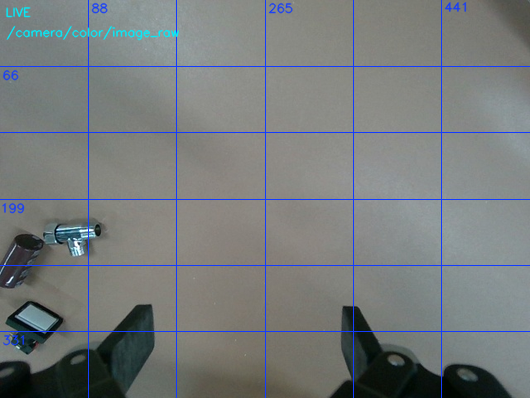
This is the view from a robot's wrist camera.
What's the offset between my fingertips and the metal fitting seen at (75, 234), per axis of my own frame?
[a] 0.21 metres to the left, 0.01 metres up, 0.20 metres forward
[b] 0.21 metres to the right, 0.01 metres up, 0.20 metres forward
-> [a] 0.21 metres to the left, 0.01 metres up, 0.20 metres forward
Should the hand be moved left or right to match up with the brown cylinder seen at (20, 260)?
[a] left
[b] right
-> [a] left
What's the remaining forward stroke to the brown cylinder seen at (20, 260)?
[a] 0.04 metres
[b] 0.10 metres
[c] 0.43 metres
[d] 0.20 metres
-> [d] 0.20 metres
